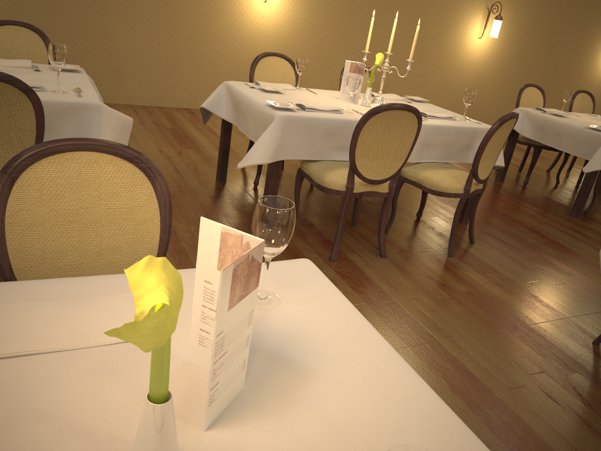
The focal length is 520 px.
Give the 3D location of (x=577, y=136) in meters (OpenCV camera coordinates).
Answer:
(2.40, -0.77, 4.51)

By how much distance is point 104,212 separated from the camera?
135 cm

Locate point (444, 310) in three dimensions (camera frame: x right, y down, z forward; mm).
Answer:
(755, 446, 2738)

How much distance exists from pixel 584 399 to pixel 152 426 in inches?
85.9

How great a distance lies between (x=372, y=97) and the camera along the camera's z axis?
162 inches

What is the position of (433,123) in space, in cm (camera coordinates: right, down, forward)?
(89, -68, 347)

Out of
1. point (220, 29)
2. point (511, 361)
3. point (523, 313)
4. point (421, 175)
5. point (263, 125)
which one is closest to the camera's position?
point (511, 361)

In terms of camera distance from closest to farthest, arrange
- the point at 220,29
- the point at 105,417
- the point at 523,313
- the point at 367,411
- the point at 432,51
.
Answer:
the point at 105,417 < the point at 367,411 < the point at 523,313 < the point at 220,29 < the point at 432,51

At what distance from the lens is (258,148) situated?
2880 mm

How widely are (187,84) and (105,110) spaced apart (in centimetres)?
368

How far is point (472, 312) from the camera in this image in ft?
9.07

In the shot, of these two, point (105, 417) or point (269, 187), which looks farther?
point (269, 187)

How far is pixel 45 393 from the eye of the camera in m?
0.79

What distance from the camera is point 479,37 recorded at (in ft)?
24.7

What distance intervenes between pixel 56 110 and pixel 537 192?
4.47 meters

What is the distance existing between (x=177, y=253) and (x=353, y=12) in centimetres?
484

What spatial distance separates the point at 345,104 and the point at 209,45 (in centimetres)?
295

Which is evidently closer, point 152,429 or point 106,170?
point 152,429

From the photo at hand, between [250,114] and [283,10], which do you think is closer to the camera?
[250,114]

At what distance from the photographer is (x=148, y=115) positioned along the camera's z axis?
5.54 metres

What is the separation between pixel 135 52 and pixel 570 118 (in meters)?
4.49

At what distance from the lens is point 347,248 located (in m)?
3.25

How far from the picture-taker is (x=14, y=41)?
3.34m
